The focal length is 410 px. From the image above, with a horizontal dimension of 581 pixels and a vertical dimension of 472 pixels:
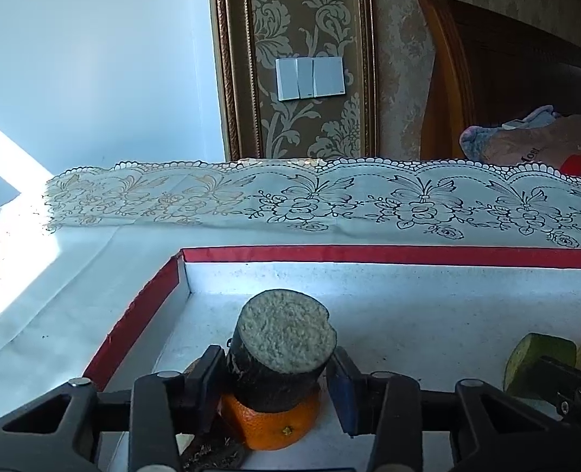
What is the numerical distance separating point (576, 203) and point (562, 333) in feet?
0.90

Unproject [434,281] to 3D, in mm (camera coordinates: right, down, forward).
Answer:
(93, 28, 250)

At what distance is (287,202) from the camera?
0.42 meters

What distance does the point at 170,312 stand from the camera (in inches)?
9.44

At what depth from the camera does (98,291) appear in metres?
0.28

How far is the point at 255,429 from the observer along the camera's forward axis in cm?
14.3

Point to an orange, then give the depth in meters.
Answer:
(275, 424), 0.143 meters

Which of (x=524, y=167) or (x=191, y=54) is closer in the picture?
(x=524, y=167)

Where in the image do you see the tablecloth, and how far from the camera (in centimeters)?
(10,310), 25.8 centimeters

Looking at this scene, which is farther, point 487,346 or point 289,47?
point 289,47

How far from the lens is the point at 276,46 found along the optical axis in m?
0.76

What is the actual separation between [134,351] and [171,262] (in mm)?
68

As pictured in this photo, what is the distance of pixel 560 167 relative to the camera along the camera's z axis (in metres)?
0.82

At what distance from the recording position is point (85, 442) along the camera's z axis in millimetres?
70

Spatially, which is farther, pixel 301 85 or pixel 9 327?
pixel 301 85

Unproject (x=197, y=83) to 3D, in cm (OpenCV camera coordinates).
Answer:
(-17.8, -29.6, 73.6)

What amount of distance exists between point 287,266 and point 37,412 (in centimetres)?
19.5

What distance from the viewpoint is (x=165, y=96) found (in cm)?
72.5

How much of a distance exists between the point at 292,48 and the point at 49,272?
2.201 ft
